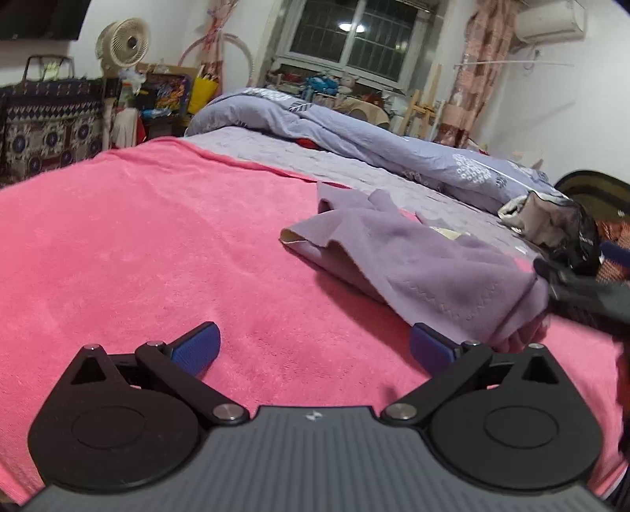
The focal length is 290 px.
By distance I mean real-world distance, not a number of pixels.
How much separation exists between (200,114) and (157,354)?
1.127 metres

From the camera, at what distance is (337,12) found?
2.365 meters

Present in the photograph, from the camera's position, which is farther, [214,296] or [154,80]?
[154,80]

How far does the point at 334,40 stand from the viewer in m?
2.542

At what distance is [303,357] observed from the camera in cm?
16.1

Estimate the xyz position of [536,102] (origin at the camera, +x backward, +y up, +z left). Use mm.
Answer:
(-1613, 1237, -1759)

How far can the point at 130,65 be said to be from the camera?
0.936 metres

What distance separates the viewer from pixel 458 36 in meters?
1.831

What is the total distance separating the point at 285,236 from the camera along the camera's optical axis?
28.4 cm

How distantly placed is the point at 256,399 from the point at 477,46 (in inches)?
111.61

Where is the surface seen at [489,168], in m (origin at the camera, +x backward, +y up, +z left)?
(-1.119, 0.398, -0.778)

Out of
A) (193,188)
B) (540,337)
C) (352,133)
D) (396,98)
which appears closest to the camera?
(540,337)

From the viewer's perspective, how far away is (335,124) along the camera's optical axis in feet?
3.363

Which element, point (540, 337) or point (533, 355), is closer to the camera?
point (533, 355)

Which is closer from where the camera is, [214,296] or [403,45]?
[214,296]

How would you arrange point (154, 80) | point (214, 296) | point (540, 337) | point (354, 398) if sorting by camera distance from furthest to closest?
point (154, 80) > point (540, 337) > point (214, 296) > point (354, 398)

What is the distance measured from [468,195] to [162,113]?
5.768 ft

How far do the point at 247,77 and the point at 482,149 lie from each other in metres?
2.068

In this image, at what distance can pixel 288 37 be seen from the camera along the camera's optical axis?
8.082 ft

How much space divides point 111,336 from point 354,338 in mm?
149

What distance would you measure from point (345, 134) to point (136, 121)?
121.9cm

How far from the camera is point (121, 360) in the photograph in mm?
80

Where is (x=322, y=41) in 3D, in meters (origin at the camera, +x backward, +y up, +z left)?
(-2.549, 2.312, -0.067)
